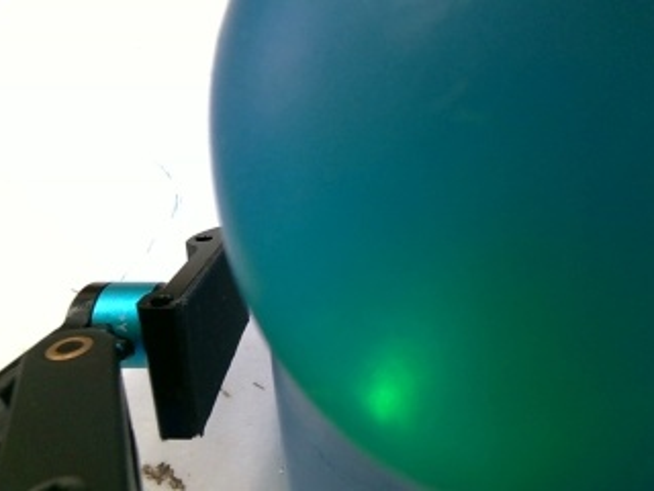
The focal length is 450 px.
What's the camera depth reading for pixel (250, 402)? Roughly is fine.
17 cm
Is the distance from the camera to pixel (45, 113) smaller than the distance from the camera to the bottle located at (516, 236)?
no
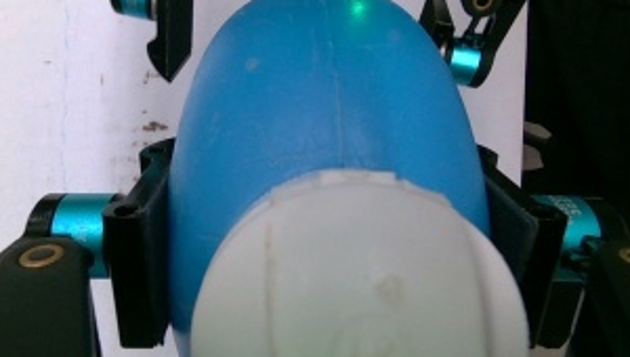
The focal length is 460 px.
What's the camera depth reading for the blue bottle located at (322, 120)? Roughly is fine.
7 cm
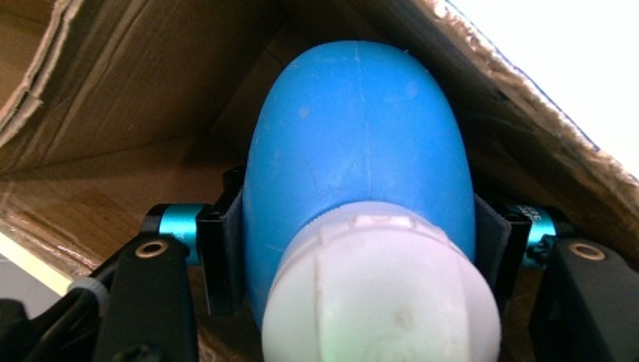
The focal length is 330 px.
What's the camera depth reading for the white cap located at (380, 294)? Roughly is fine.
5 cm
